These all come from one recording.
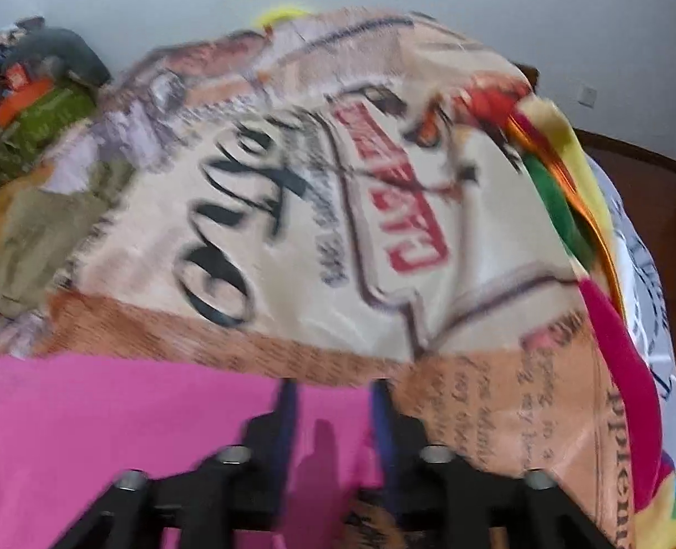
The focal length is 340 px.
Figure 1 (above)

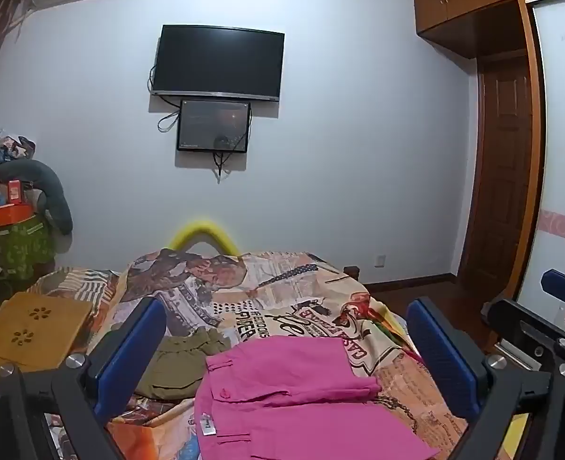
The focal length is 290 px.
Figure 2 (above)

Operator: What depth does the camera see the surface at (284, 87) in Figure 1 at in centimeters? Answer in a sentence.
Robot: The surface at (284, 87) in Figure 1 sits about 42.1cm away.
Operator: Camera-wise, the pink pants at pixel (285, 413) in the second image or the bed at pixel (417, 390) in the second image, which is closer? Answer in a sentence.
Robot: The pink pants are in front.
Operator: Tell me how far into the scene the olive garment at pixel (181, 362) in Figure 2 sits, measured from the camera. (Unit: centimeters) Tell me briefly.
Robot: Roughly 56.2cm from the viewpoint.
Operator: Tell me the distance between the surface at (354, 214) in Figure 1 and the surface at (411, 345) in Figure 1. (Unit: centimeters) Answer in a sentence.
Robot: I'd say 9.5cm.
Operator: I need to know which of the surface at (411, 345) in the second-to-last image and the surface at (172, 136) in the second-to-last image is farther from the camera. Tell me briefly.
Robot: Looks like the surface at (172, 136) in the second-to-last image.
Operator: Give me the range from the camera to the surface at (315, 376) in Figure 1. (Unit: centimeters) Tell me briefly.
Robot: Depth: 18.7cm.
